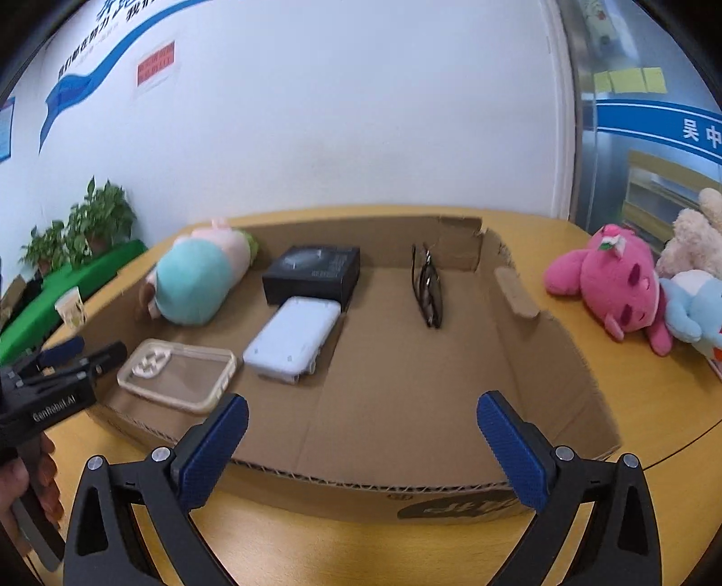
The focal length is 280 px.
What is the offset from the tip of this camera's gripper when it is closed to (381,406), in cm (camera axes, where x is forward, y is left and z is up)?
(7.8, -1.5, -3.5)

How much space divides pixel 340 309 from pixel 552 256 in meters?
0.44

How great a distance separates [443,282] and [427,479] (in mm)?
264

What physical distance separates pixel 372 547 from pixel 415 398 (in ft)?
0.39

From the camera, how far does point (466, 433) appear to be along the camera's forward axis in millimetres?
178

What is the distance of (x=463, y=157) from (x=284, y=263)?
0.65 m

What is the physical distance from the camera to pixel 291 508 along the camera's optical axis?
135 mm

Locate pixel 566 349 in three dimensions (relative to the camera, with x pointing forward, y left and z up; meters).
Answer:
(0.142, -0.132, -0.023)

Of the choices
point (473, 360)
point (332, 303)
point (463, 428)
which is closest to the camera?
point (463, 428)

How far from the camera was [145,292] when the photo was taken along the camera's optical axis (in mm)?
232

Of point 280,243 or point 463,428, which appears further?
point 280,243

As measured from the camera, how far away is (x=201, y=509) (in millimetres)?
135

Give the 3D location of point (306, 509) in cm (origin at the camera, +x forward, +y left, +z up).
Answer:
(13.0, 3.2, -11.4)

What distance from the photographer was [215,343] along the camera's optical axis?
28.0 cm

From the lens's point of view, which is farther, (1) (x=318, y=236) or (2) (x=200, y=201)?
(2) (x=200, y=201)

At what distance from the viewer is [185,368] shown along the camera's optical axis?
0.25 meters

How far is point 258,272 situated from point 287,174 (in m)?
0.50

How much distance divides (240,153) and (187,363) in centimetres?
76.9

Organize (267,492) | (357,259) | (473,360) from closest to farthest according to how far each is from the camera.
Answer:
(267,492)
(473,360)
(357,259)

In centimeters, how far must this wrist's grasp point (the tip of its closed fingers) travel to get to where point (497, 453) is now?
6.9

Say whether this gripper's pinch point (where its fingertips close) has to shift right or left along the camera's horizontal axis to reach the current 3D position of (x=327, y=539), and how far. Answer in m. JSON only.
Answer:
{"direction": "left", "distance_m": 0.021}

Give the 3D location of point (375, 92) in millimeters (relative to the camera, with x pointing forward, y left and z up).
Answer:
(592, -40, 618)

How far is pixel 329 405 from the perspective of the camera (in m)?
0.21

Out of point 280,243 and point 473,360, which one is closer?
point 473,360

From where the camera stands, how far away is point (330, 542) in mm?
125

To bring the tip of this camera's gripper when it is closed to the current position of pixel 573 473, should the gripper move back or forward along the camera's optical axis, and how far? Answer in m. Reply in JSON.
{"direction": "back", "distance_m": 0.080}

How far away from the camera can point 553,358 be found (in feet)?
0.52
